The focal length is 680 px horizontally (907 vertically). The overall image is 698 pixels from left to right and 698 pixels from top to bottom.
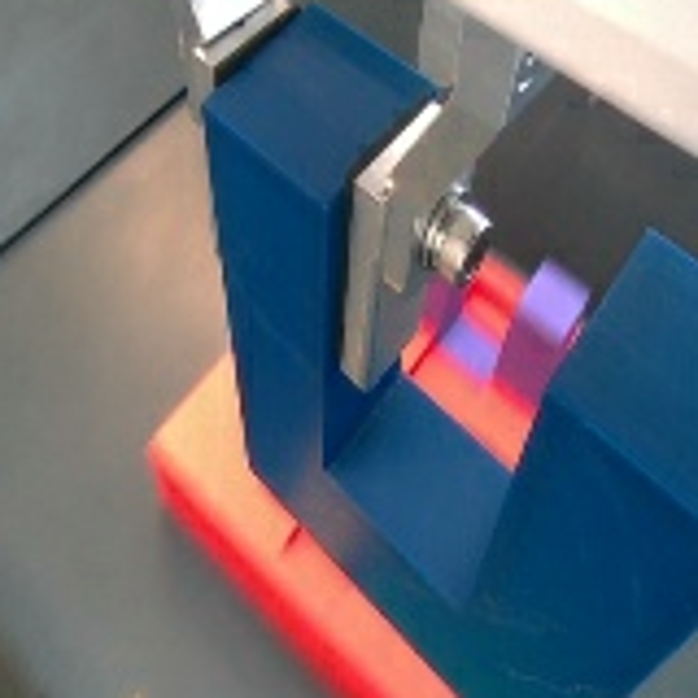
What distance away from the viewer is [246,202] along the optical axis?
0.131 metres

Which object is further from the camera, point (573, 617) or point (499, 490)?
point (499, 490)

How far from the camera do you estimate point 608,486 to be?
0.104m

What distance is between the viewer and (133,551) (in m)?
0.419

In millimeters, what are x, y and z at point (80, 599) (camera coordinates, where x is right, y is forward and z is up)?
(-167, 401, -117)

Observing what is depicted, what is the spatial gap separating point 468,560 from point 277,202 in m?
0.079

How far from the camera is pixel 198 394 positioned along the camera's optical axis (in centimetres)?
41.6

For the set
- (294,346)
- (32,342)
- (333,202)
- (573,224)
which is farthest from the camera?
(573,224)

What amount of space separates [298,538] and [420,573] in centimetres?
22.8

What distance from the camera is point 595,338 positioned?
0.104m

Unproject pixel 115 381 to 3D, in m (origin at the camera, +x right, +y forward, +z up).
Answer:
(-0.168, 0.477, -0.018)

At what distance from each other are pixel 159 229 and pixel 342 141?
46.0cm

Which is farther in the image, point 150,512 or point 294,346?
point 150,512

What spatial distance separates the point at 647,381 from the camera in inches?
3.94

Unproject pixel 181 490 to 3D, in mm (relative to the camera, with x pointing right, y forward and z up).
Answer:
(-101, 400, -64)

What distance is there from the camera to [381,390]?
175mm

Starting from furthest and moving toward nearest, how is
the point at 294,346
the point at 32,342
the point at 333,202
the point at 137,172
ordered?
the point at 137,172 > the point at 32,342 > the point at 294,346 > the point at 333,202

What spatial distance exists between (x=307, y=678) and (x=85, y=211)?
13.48 inches

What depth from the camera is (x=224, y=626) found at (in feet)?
1.322

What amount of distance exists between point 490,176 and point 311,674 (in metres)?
0.321

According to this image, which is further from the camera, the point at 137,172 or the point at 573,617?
the point at 137,172

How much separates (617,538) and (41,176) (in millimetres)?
541

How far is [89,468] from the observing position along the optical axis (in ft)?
1.457
